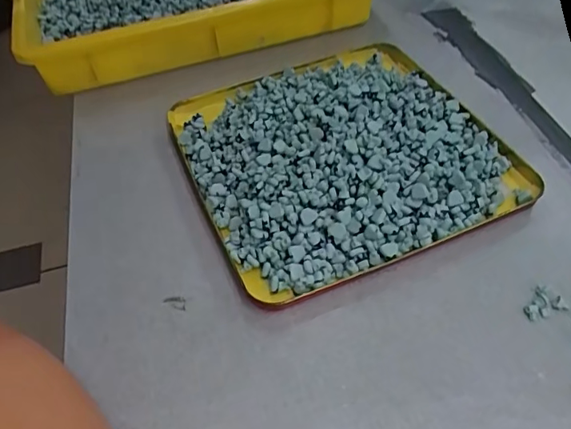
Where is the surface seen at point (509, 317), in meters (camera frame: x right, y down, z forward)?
(0.143, 0.066, 0.327)

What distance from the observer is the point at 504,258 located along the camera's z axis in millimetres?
357

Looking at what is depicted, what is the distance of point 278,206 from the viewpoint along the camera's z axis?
36.8 cm

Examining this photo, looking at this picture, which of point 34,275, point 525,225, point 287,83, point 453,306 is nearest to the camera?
point 453,306

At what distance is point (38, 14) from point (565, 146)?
0.560 meters

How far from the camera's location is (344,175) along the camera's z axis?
1.239 feet

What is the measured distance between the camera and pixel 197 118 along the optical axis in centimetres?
45.8

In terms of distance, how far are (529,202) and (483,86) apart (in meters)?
0.163

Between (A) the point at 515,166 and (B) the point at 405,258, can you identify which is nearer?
(B) the point at 405,258

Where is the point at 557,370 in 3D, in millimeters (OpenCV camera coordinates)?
(161, 92, 303)

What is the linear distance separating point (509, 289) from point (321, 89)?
0.722 ft

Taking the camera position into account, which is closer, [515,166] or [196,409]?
[196,409]

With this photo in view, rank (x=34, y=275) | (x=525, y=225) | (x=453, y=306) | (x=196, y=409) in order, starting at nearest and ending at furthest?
1. (x=196, y=409)
2. (x=453, y=306)
3. (x=525, y=225)
4. (x=34, y=275)

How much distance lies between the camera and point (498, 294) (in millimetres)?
338

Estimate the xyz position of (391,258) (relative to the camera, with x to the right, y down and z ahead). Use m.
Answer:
(0.071, 0.030, 0.342)

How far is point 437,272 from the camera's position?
13.88 inches

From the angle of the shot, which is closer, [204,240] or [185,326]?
[185,326]

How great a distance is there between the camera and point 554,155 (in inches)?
16.37

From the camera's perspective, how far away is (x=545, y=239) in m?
0.364

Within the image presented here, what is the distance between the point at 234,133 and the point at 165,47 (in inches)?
5.91

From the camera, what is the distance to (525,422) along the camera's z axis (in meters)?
0.286

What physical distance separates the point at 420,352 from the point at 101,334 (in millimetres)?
207

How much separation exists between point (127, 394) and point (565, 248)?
306mm
